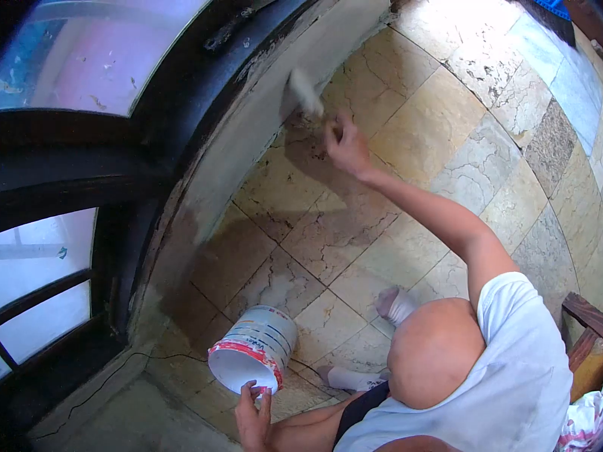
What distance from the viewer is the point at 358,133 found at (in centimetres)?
34.9

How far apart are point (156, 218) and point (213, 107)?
20.7 cm

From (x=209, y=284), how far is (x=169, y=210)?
1.019 ft

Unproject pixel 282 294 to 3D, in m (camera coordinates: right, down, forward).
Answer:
(-0.050, 0.171, 0.564)

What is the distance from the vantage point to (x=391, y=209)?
1.526ft

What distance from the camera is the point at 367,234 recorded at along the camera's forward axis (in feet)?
1.606

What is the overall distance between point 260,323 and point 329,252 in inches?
9.17

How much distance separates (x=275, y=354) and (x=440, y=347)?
375 mm

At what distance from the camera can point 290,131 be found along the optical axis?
19.12 inches

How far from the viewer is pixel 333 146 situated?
36.3 cm

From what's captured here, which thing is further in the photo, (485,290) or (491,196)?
(491,196)

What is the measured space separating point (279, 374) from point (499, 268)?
0.435 m

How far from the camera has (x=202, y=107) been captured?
281 mm

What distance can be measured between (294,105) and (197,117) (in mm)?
233

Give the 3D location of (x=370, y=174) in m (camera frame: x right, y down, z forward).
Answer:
(0.107, -0.081, 0.345)

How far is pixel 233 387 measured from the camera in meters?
0.452

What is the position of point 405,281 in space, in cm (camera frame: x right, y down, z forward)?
(24.0, 13.0, 48.6)

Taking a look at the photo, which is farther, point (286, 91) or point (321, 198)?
point (321, 198)

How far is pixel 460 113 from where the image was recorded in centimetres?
38.2

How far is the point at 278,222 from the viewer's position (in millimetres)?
530
